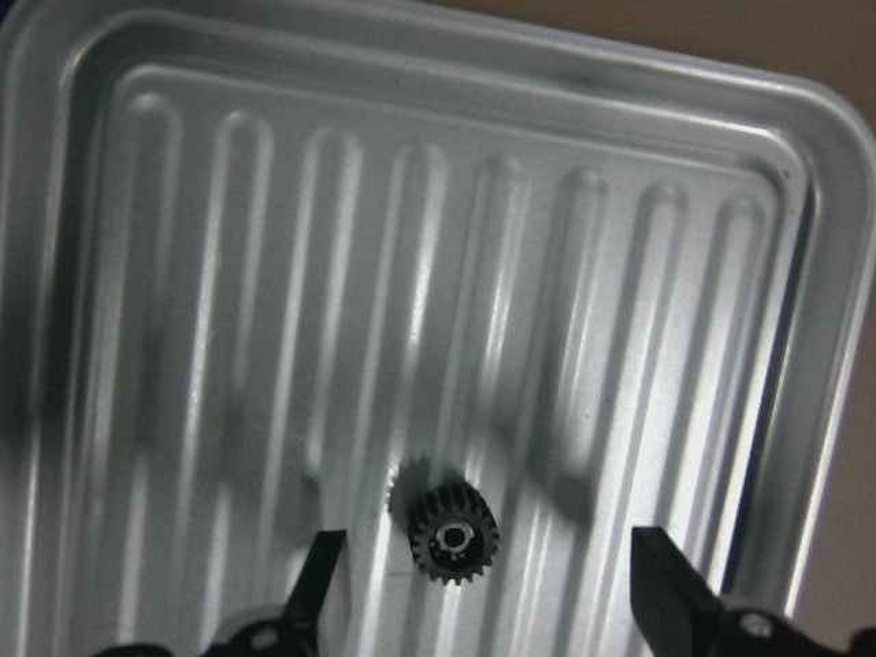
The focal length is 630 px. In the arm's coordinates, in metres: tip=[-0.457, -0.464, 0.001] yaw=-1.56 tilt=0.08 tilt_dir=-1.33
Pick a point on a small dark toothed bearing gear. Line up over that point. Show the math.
Small dark toothed bearing gear: at (452, 526)
Spot straight below the gripper: (489, 561)
Error right in the picture ≈ -0.010 m
Error up in the picture ≈ 0.012 m
Picture right, in the arm's axes = (cos(yaw), sin(yaw)) = (cos(-1.56), sin(-1.56)) = (0.011, -1.000)
Picture up, in the arm's axes = (-sin(yaw), cos(yaw)) = (1.000, 0.011)
Move = error right × picture right + error up × picture up = -0.010 × (0.011, -1.000) + 0.012 × (1.000, 0.011) = (0.012, 0.010) m
New position = tip + move = (-0.457, -0.464) + (0.012, 0.010) = (-0.445, -0.454) m
Length of the move = √(0.012² + 0.010²) = 0.016 m
Lined up to begin with (within 0.02 m)? 0.016 < 0.02, so yes
